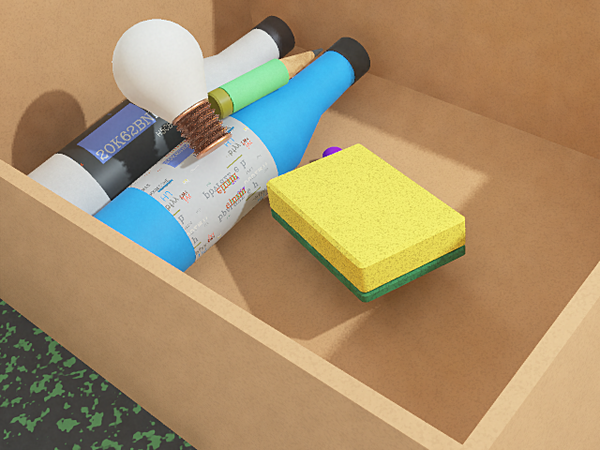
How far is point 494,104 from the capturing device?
565 millimetres

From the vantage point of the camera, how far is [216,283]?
51.6 centimetres

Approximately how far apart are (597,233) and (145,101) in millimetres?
271

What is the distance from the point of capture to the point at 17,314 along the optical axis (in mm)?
528

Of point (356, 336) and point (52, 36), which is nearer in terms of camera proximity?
point (356, 336)

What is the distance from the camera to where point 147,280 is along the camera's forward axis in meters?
0.312

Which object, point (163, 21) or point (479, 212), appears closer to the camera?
point (163, 21)

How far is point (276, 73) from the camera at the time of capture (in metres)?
0.528

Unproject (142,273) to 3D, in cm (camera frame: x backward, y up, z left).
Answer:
(-31.0, -1.7, 5.7)

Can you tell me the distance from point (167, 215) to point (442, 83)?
0.220 meters

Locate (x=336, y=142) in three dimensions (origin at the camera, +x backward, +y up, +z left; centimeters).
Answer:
(-58.5, 5.7, -2.5)

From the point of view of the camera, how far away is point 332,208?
0.473m

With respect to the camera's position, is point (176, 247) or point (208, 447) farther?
point (176, 247)

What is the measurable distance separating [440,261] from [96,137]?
0.228 metres

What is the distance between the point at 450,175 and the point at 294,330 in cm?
14.9

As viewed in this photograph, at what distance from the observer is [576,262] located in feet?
1.588

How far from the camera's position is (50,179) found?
1.684 feet
